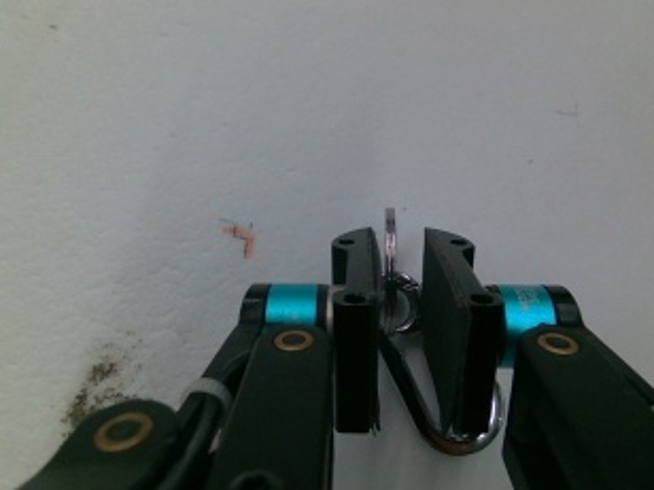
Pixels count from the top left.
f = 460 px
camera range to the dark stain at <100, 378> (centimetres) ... 12
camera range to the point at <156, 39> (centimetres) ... 15
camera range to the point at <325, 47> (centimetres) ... 15
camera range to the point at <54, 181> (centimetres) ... 14
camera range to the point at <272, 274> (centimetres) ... 13
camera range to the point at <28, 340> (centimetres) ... 13
